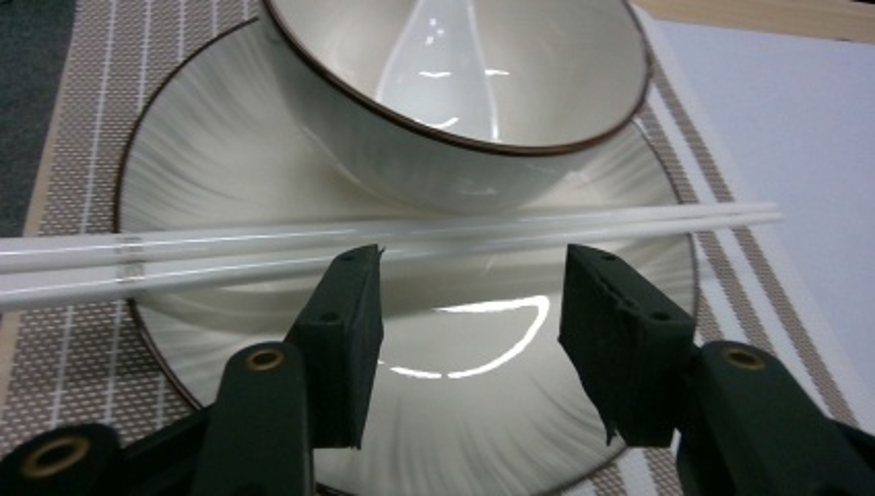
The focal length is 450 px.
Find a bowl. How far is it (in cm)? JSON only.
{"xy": [574, 96], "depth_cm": 15.1}
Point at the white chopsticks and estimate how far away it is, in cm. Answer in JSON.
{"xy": [310, 242], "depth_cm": 11.1}
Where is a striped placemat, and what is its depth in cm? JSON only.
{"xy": [62, 125], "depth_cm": 15.8}
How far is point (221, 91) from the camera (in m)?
0.15
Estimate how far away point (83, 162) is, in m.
0.15
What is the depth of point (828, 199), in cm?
24.1
